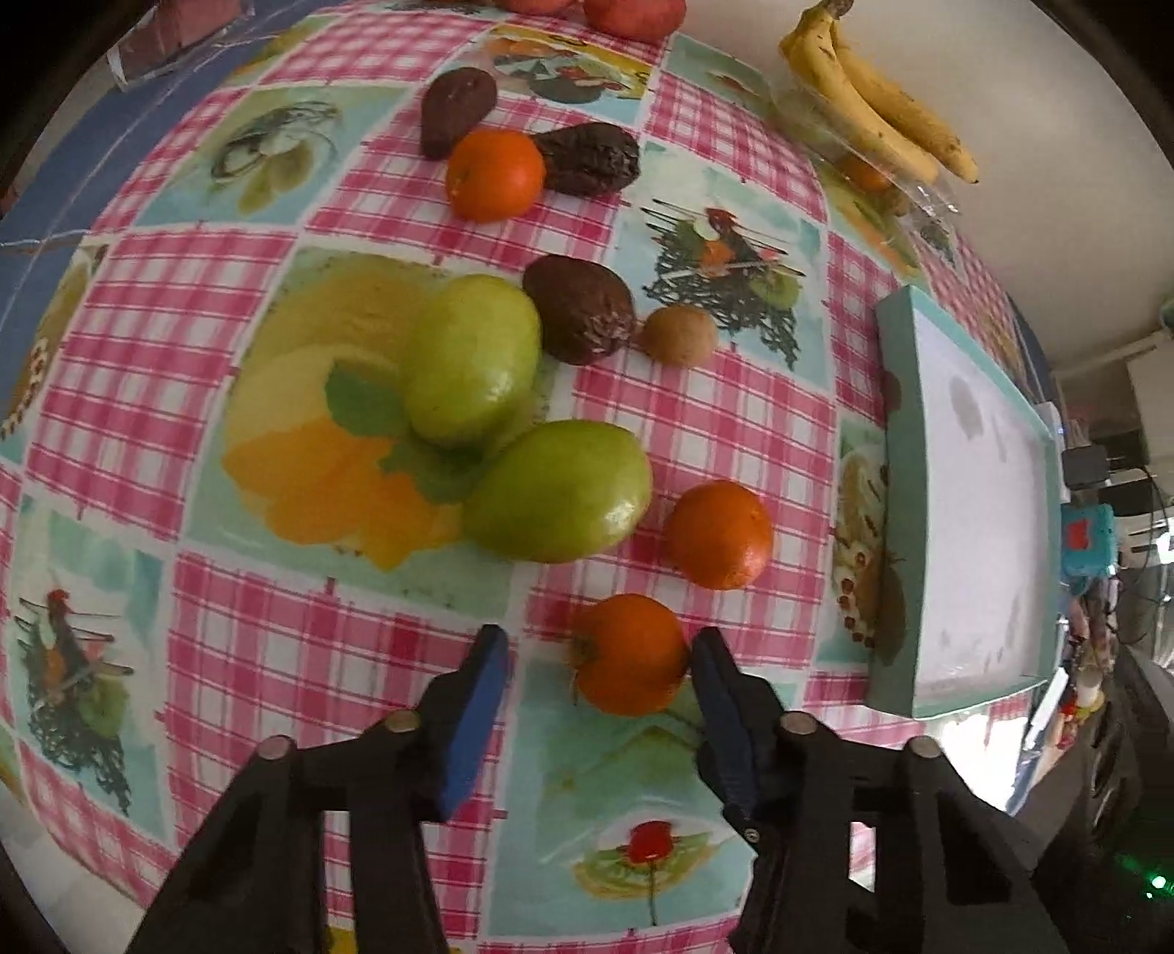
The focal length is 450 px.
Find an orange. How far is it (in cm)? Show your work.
Pixel: (719, 534)
Opposite edges: (711, 483), (727, 589)
Span in pixels = √((727 - 711)² + (589 - 483)²) = 107 px
True span ≈ 3.3 cm
Depth = focal length · true span / span in pixels = 450 · 3.3 / 107 = 13.9 cm
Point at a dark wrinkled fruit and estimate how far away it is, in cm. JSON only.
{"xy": [588, 157], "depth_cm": 13.7}
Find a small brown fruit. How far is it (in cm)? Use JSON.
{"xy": [679, 336], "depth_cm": 14.2}
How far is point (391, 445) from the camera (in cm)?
12.8
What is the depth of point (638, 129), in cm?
17.3
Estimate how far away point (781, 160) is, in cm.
20.7
